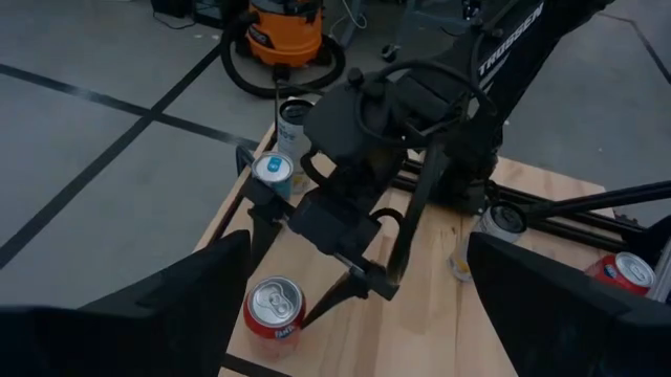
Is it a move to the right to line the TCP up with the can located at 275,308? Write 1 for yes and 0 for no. 0
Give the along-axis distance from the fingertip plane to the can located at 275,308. 0.180 m.
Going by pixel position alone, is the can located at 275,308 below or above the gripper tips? Below.
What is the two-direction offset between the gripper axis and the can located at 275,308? Left: 0.073 m, down: 0.169 m.
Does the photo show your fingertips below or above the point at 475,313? Above.
